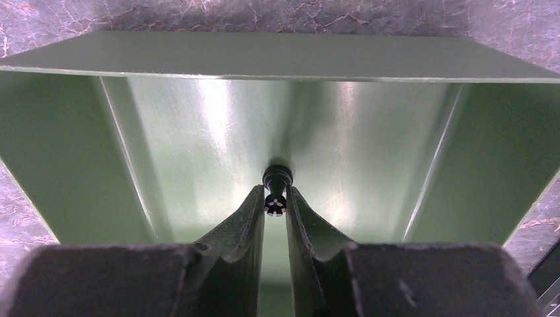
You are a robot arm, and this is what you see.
Which one is more in the foreground, the point at (547, 163) or the point at (406, 123)?
A: the point at (406, 123) B: the point at (547, 163)
B: the point at (547, 163)
For the log: distance between the point at (126, 238) and the point at (547, 163)?
A: 0.426 m B: 0.905 m C: 0.200 m D: 1.927 m
C: 0.200 m
how far away is the point at (249, 16) from the camera in this shot
A: 0.077 m B: 0.121 m
B: 0.121 m
At what distance from the camera does the point at (126, 238) appear?
A: 0.102 m B: 0.171 m C: 0.477 m D: 0.285 m
B: 0.171 m
If I'm looking through this camera, how far away is the point at (353, 119)?
A: 0.144 m B: 0.050 m C: 0.101 m D: 0.071 m
A: 0.144 m
